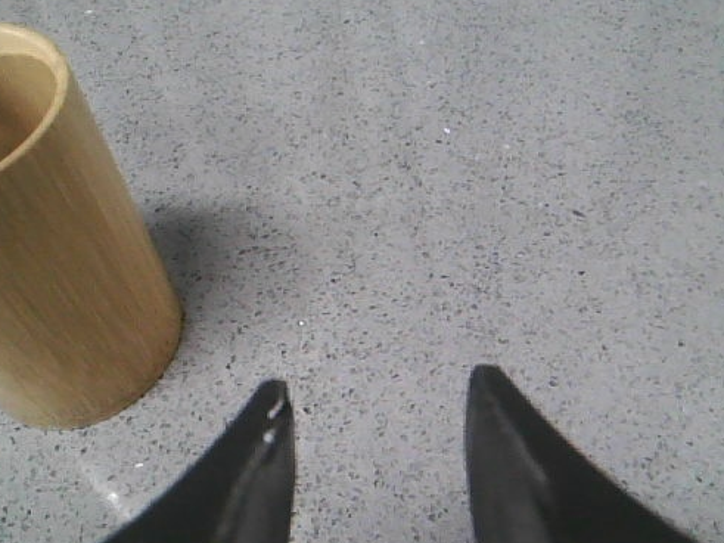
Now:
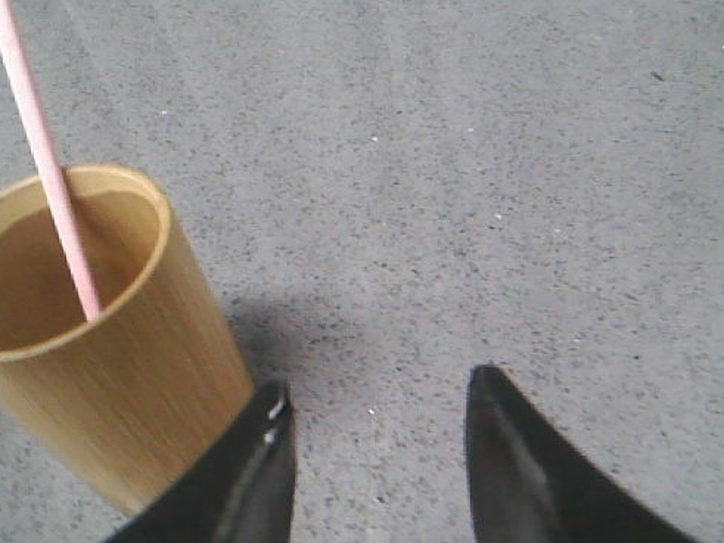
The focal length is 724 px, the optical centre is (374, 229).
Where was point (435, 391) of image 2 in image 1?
[371, 304]
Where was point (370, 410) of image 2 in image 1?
[301, 322]
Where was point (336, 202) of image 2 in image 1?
[275, 111]
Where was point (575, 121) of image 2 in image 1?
[531, 37]
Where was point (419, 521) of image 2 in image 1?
[347, 433]
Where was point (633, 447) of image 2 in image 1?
[573, 361]
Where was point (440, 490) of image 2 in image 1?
[370, 401]
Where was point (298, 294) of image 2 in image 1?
[228, 203]
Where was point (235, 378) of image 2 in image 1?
[149, 278]
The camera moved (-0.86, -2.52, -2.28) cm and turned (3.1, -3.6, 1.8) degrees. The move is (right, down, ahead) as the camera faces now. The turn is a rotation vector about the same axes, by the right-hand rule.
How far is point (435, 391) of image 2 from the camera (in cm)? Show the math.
Match in image 1: (371, 304)
Lens distortion: small
Corrected for the turn = (371, 304) rotated by (-3.1, 3.6, -1.8) degrees = (420, 343)
Shift in y = 343 - 391 = -48 px
Pixels from centre = 343 - 229 = 114 px
Depth = (focal length · move down - pixels from centre · move ahead) / shift = (724 · (-2.52) - 114 · (-2.28)) / (-48) = (-1824.48 - (-259.92)) / (-48) = -1564.56 / (-48) = 32.6 cm
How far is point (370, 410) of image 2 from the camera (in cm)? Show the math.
Match in image 1: (301, 322)
Lens distortion: small
Corrected for the turn = (301, 322) rotated by (-3.1, 3.6, -1.8) degrees = (350, 363)
Shift in y = 363 - 410 = -47 px
Pixels from centre = 363 - 229 = 134 px
Depth = (focal length · move down - pixels from centre · move ahead) / shift = (724 · (-2.52) - 134 · (-2.28)) / (-47) = (-1824.48 - (-305.52)) / (-47) = -1518.96 / (-47) = 32.3 cm
